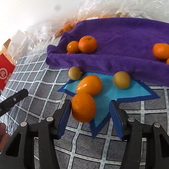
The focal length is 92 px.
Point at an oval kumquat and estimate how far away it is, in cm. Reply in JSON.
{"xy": [89, 85], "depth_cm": 12.7}
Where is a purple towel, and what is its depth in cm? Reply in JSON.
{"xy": [125, 36], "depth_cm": 21.0}
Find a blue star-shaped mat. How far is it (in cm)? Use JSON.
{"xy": [112, 94], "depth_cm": 13.6}
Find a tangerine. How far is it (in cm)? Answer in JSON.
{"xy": [83, 107], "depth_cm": 9.7}
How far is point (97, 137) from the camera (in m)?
0.100
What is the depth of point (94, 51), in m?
0.204
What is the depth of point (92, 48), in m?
0.192
